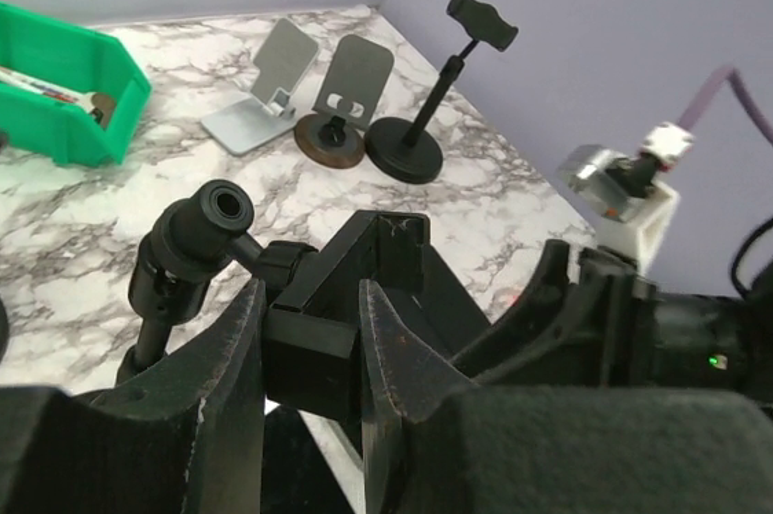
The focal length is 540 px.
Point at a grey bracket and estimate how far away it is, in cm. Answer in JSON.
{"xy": [249, 123], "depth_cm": 64.3}
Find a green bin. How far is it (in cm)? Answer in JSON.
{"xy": [72, 57], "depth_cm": 55.0}
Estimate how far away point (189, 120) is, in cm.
62.0
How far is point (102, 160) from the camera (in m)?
0.53
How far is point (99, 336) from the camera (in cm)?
43.3
